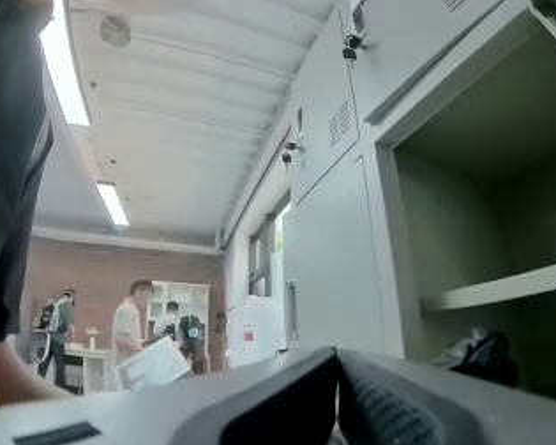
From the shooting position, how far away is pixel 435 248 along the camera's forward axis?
0.345 meters

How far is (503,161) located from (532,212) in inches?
6.19

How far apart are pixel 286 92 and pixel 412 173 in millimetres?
2073

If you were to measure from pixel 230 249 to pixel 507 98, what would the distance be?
15.726 ft

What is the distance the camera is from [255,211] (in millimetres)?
3745

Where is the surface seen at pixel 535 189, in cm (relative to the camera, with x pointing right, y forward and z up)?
(54.0, 39.6, 7.3)

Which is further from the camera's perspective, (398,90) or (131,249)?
(131,249)

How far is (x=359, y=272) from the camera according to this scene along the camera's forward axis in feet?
1.097

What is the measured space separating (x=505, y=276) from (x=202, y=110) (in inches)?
101.35

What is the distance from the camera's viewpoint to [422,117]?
11.01 inches

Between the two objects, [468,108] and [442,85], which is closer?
[442,85]

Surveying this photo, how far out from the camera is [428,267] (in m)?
0.328

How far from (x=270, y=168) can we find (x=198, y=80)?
1.113m

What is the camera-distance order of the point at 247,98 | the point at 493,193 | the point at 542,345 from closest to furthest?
the point at 542,345 → the point at 493,193 → the point at 247,98

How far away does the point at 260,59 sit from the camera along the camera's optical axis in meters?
1.876

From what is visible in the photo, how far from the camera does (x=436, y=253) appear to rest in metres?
0.342

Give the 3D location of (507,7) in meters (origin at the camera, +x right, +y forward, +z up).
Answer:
(0.200, 0.148, 0.210)

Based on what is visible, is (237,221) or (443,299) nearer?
(443,299)

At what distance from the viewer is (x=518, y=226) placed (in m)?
0.430

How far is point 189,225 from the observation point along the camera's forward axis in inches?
195.03

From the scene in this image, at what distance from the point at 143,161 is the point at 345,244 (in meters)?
3.325

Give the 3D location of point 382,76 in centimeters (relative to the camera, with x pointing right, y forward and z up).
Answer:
(13.5, 32.2, 20.5)

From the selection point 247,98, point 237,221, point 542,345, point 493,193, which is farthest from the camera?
point 237,221
